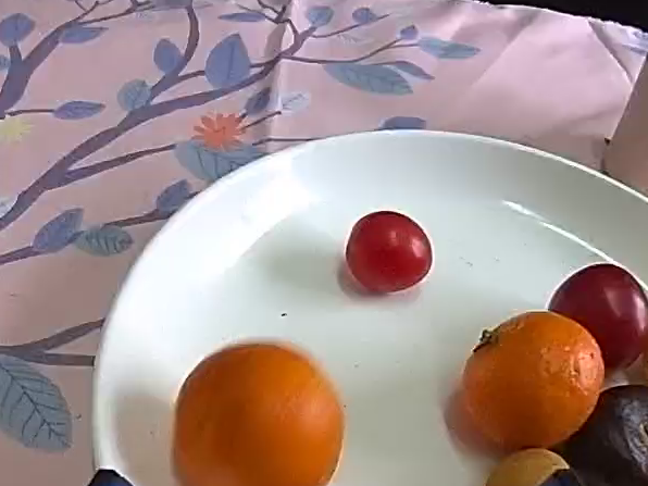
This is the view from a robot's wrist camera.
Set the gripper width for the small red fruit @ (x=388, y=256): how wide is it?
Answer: 0.031 meters
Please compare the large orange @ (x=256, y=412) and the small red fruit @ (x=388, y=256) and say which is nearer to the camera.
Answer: the large orange
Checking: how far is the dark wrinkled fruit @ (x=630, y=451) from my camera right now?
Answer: 0.190 meters
